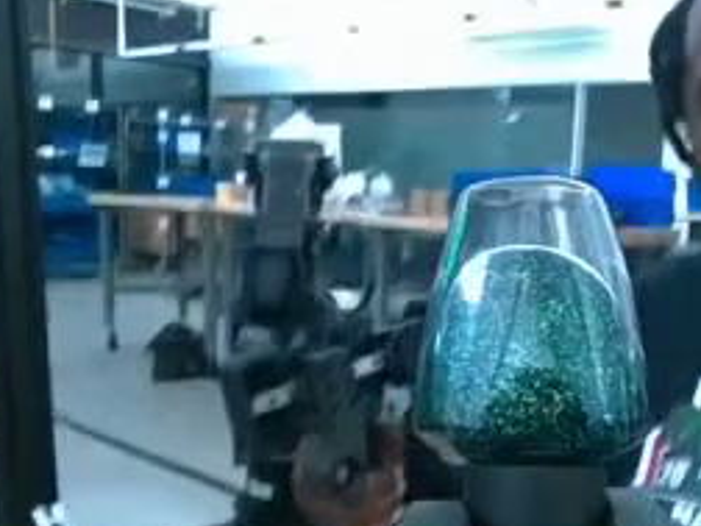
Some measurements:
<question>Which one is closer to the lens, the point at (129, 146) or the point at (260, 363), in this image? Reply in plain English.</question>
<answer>The point at (260, 363) is closest.</answer>
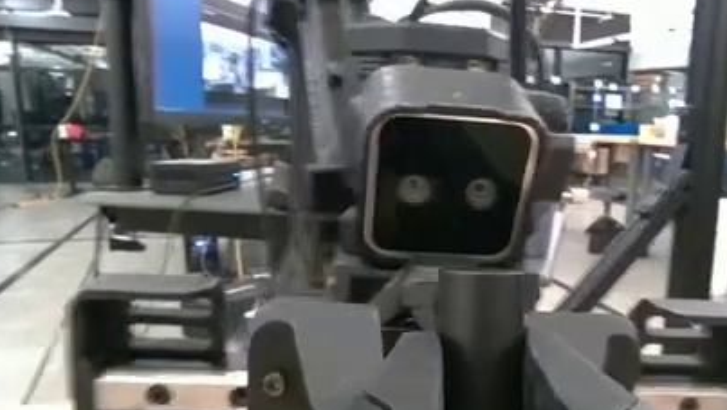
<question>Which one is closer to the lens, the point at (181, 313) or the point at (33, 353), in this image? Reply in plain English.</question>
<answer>The point at (181, 313) is closest.</answer>
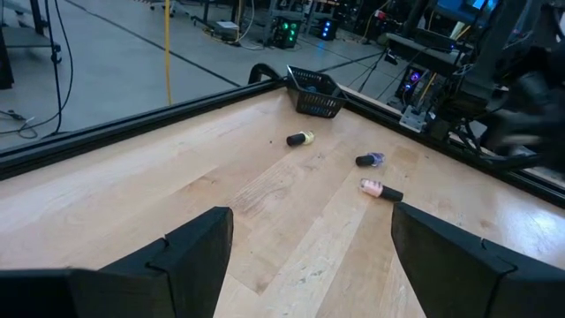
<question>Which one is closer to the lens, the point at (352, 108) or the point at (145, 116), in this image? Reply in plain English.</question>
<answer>The point at (145, 116) is closest.</answer>
